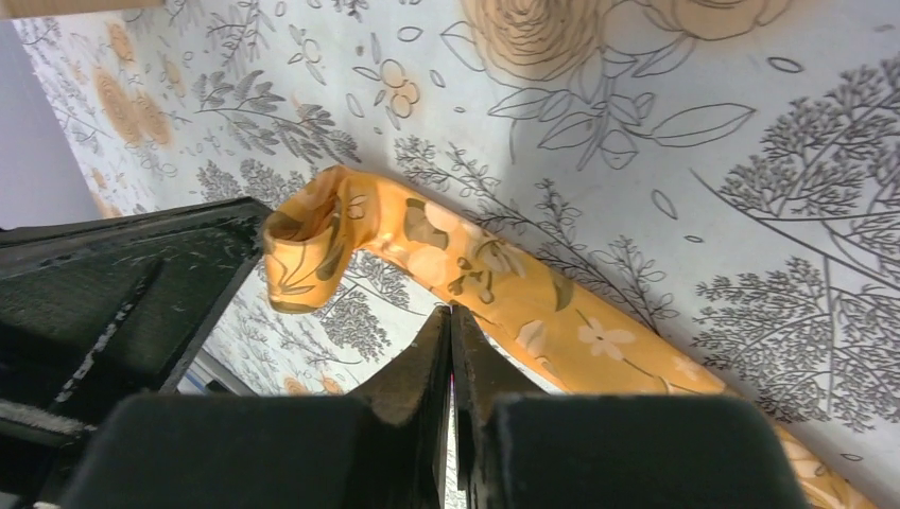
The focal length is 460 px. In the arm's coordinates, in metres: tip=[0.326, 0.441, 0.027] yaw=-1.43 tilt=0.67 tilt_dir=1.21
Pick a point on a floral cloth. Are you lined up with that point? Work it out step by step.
Floral cloth: pixel (657, 137)
Going straight down, the gripper lands at: (474, 295)
Offset right in the image ~ 0.045 m
Offset up in the image ~ 0.062 m
Image right, in the arm's axes = (cos(yaw), sin(yaw)) = (cos(-1.43), sin(-1.43)) = (0.140, -0.990)
Image up, in the arm's axes = (-sin(yaw), cos(yaw)) = (0.990, 0.140)
Move = offset right * image right + offset up * image up = 0.045 * (0.140, -0.990) + 0.062 * (0.990, 0.140) = (0.068, -0.036) m
New position = tip + move = (0.326, 0.441) + (0.068, -0.036) = (0.394, 0.405) m
Length of the move = sqrt(0.068**2 + (-0.036)**2) = 0.077 m
Lined up (within 0.02 m)? 0.077 >= 0.02, so no
